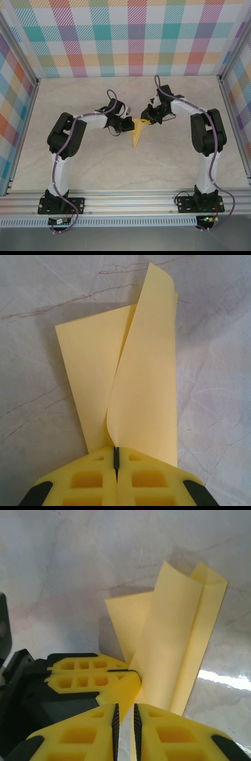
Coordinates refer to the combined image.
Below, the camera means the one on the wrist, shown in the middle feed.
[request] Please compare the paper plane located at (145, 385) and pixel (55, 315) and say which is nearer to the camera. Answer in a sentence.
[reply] Of the paper plane located at (145, 385) and pixel (55, 315), the one in front from the camera's view is pixel (55, 315).
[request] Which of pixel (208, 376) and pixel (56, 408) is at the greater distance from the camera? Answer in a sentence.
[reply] Of pixel (208, 376) and pixel (56, 408), the one with the larger depth is pixel (208, 376).
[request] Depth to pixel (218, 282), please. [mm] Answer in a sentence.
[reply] Along the camera's viewing axis, pixel (218, 282) is 145 mm out.
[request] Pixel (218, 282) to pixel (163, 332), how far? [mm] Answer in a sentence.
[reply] Taking depth into account, pixel (218, 282) and pixel (163, 332) are 72 mm apart.
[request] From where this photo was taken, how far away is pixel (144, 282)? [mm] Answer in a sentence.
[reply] The z-distance from the camera to pixel (144, 282) is 95 mm.
